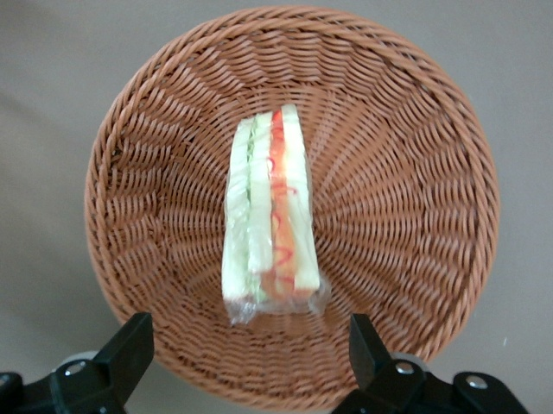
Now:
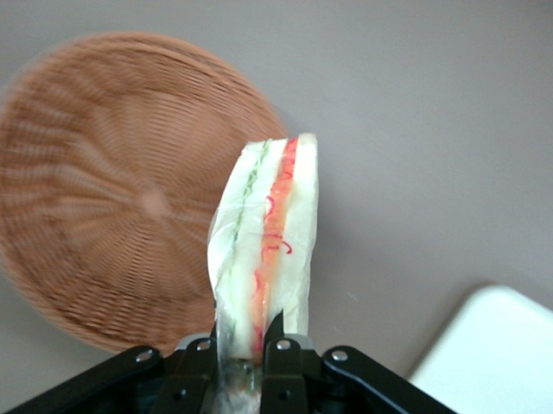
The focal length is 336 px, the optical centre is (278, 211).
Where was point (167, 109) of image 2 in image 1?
[313, 108]
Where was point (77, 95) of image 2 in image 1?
[207, 84]
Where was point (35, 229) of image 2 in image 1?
[138, 246]
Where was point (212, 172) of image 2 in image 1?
[362, 188]
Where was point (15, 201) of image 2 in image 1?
[121, 212]
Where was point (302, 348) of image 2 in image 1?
on the gripper
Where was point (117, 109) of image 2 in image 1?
[249, 103]
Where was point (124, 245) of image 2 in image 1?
hidden
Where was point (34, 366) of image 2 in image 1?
hidden
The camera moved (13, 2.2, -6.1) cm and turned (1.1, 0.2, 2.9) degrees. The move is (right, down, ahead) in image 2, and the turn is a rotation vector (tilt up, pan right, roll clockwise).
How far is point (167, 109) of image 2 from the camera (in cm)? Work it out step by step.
Match in image 1: (313, 108)
Lens distortion: small
Without the rotation = (313, 108) rotated by (-1.1, -0.2, -2.9) degrees = (307, 113)
Disparity in x = 307 − 167 = 140 px
Pixels from centre = 307 − 278 = 29 px
Depth = (focal length × move right − pixels from centre × move ahead) ÷ disparity = (336 × 13 − 29 × (-6.1)) ÷ 140 = (4368 − (-176.9)) ÷ 140 = 4544.9 ÷ 140 = 32.5 cm
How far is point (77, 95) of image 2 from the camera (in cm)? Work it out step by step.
Match in image 1: (207, 84)
Lens distortion: small
Without the rotation = (207, 84) rotated by (-1.1, -0.2, -2.9) degrees = (200, 95)
Disparity in x = 200 − 77 = 123 px
Pixels from centre = 200 − 278 = -78 px
Depth = (focal length × move right − pixels from centre × move ahead) ÷ disparity = (336 × 13 − (-78) × (-6.1)) ÷ 123 = (4368 − 475.8) ÷ 123 = 3892.2 ÷ 123 = 31.6 cm
